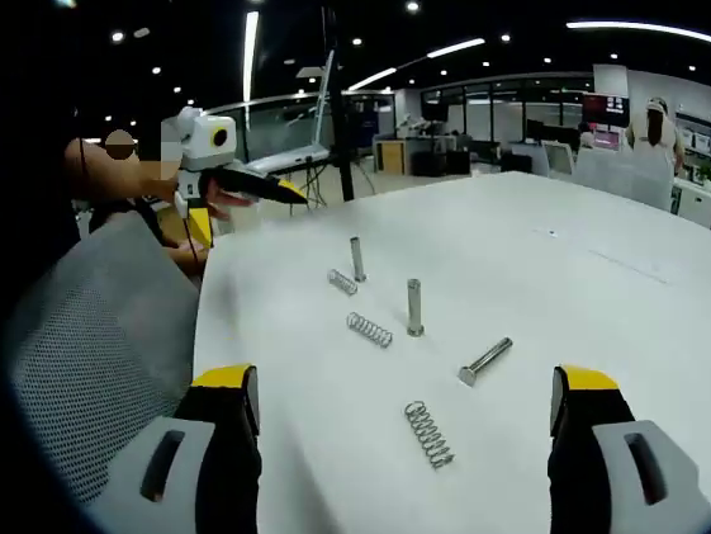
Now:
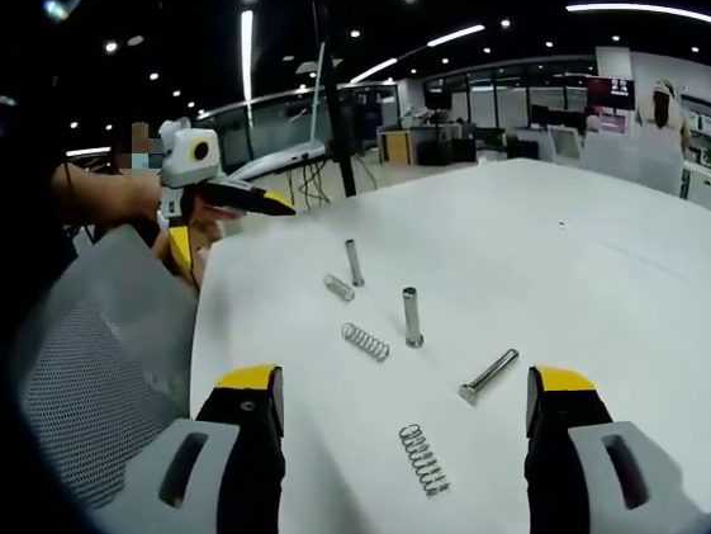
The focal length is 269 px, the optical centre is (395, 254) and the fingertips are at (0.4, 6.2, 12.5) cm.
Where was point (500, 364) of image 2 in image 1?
[497, 350]
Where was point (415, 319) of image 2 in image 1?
[417, 309]
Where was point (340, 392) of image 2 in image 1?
[346, 375]
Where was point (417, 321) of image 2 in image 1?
[419, 312]
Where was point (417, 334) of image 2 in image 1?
[418, 324]
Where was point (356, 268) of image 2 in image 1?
[359, 264]
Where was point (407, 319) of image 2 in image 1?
[410, 309]
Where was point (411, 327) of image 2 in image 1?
[413, 318]
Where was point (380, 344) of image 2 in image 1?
[384, 332]
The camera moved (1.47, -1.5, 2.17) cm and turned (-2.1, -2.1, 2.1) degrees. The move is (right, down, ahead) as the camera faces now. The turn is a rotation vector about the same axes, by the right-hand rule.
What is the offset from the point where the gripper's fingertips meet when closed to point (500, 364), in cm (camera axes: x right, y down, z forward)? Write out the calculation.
Match in image 1: (497, 350)
Lens distortion: too large to triangulate
Depth ≈ 19.1 cm
Right of the camera ≈ 8.4 cm
Down from the camera ≈ 8.9 cm
From the fingertips = (right, down, depth) − fingertips = (8.4, 8.9, 19.1) − (0.4, 6.2, 12.5) = (8.0, 2.7, 6.6) cm
Would closing now pinch that exact spot? no
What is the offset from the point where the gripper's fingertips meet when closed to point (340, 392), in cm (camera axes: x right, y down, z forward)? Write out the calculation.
Match in image 1: (346, 375)
Lens distortion: too large to triangulate
Depth ≈ 19.4 cm
Right of the camera ≈ -4.5 cm
Down from the camera ≈ 11.2 cm
From the fingertips = (right, down, depth) − fingertips = (-4.5, 11.2, 19.4) − (0.4, 6.2, 12.5) = (-4.9, 5.0, 6.9) cm
Would closing now pinch that exact spot? no
